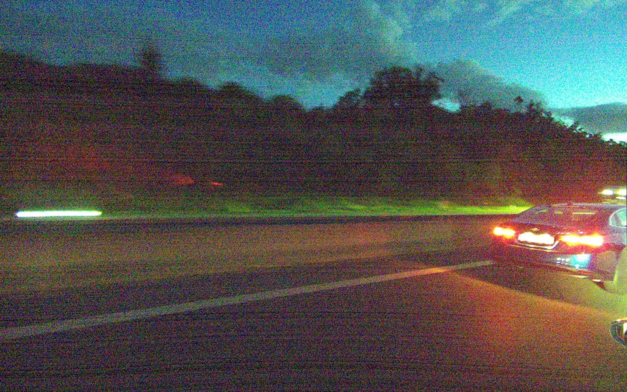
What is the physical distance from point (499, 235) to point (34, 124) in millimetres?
36569

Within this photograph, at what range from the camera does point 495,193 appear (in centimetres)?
5134

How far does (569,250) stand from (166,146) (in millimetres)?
33304

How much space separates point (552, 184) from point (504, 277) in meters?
79.2

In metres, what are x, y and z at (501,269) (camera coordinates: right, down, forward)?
(2.25, 0.82, 3.89)

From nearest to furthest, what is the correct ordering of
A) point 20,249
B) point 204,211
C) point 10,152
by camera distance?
point 20,249 → point 204,211 → point 10,152

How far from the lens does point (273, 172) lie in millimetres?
33643

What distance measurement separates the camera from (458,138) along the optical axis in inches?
2874

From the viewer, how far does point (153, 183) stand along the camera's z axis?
87.2 feet

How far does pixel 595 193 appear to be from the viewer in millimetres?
70710

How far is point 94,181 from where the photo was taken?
24.1 m

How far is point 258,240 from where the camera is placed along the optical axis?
6.56 meters

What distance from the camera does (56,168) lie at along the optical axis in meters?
23.8

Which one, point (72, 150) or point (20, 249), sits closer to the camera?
point (20, 249)

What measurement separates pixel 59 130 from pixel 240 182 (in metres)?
16.2

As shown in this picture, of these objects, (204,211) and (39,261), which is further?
(204,211)

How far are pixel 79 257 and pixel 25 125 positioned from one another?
3109cm

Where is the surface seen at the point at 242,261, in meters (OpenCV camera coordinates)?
(-1.44, 1.19, 6.31)

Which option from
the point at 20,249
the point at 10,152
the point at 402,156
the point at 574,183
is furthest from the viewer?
the point at 574,183

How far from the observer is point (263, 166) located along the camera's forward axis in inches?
1384

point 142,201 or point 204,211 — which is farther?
point 142,201

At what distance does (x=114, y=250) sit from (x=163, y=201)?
851 inches

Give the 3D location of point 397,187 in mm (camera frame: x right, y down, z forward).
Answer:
(10626, -1276, 41781)
